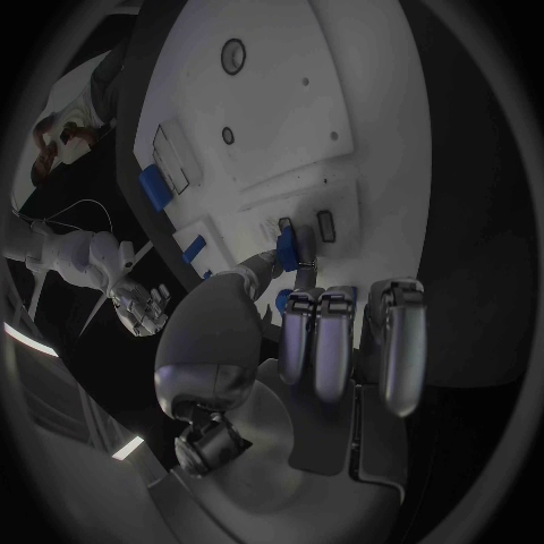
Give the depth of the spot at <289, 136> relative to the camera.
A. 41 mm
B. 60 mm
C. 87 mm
C.
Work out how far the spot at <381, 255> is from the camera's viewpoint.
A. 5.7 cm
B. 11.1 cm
B.
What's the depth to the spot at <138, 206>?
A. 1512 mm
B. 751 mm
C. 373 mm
C.
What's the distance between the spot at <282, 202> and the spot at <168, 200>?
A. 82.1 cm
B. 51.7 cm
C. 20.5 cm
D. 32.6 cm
C.
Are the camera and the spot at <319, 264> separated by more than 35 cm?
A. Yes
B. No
B.
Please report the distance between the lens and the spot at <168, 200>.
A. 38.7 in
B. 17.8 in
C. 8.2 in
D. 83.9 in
C.
